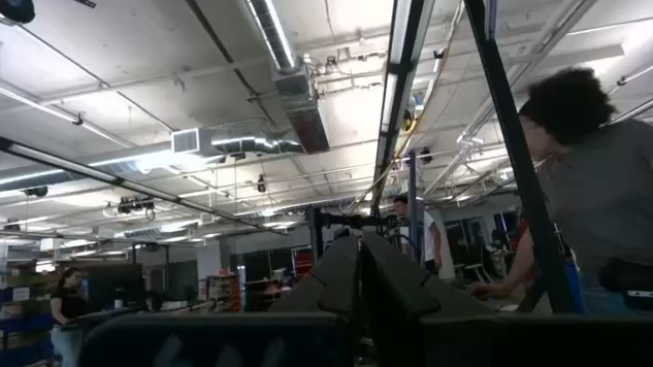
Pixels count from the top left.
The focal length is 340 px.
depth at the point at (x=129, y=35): 256 cm
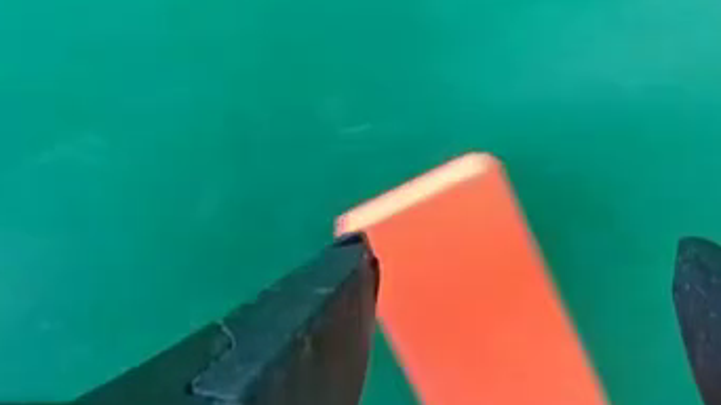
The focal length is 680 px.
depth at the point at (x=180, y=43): 13 cm
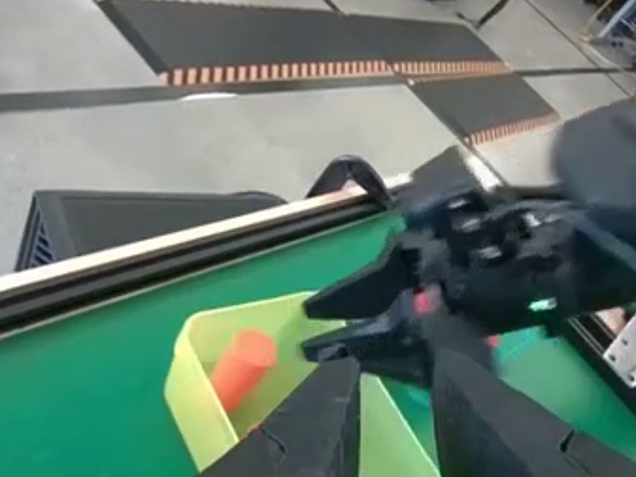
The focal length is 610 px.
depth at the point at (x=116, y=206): 102 cm
